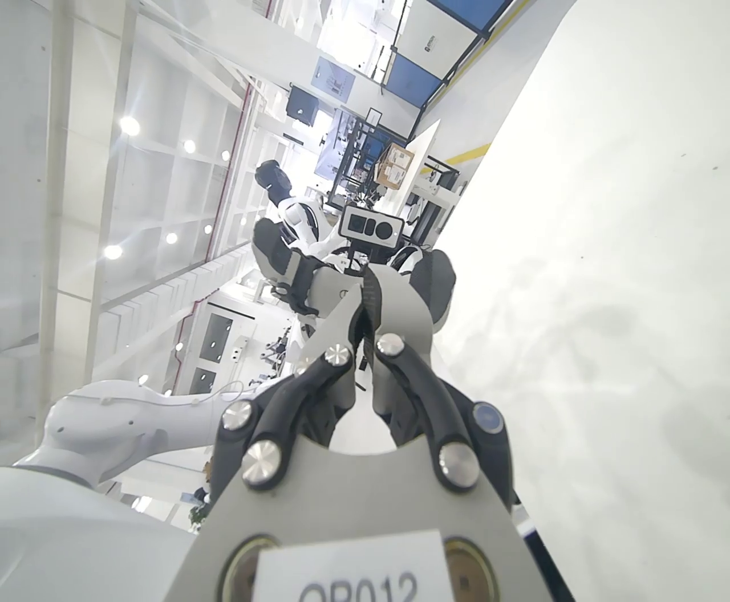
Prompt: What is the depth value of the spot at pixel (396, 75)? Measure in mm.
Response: 3915

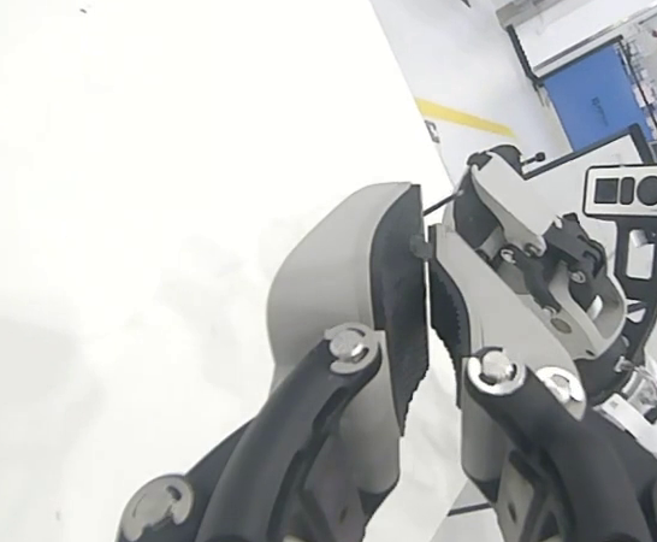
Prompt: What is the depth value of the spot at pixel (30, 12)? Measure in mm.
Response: 256

